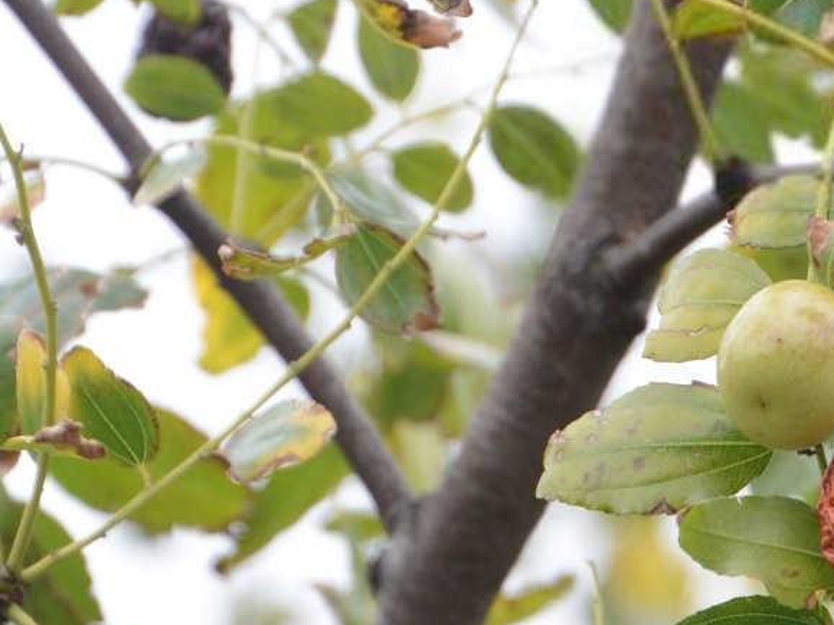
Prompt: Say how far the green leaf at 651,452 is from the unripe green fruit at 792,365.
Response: ~34 mm.

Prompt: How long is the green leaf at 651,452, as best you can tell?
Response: ~34 mm.

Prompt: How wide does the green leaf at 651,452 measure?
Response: ~19 mm.

